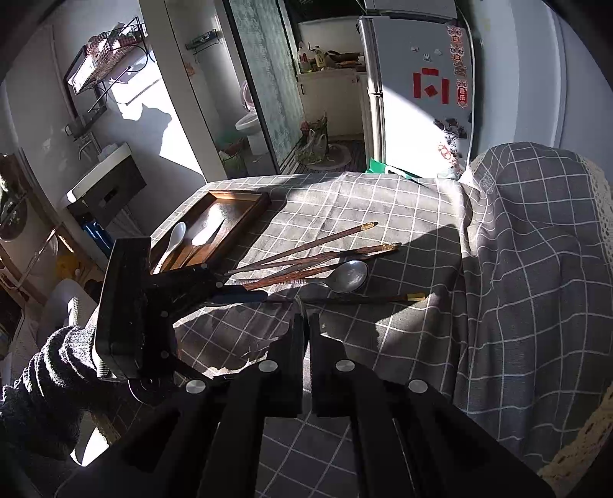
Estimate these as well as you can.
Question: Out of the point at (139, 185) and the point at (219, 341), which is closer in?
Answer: The point at (219, 341), by the look of it.

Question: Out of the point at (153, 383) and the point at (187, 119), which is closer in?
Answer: The point at (153, 383), by the look of it.

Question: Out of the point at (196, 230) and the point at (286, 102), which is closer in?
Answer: The point at (196, 230), by the look of it.

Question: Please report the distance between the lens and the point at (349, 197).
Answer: It's about 42.1 cm away.

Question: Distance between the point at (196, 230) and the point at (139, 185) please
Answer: About 81.4 cm, straight-line.

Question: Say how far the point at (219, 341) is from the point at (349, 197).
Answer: I'd say 32.5 cm.

